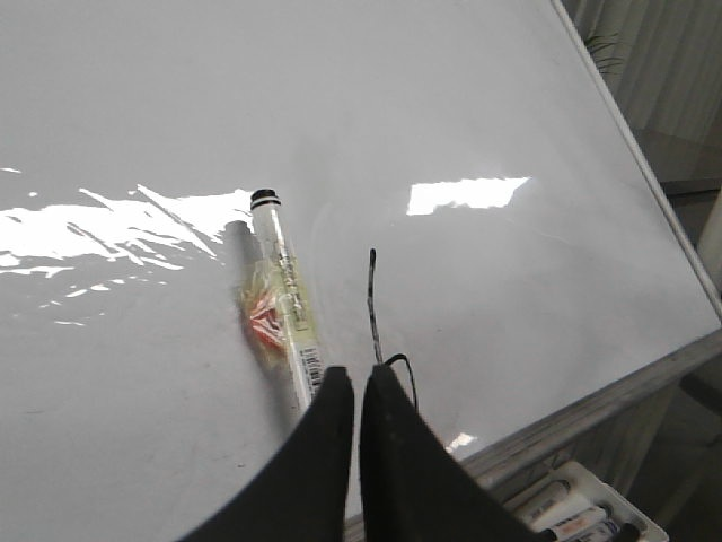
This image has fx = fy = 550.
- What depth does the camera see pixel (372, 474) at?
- 9.1 cm
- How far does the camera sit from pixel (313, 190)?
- 30.7 cm
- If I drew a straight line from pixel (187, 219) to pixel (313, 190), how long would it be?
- 7.4 cm
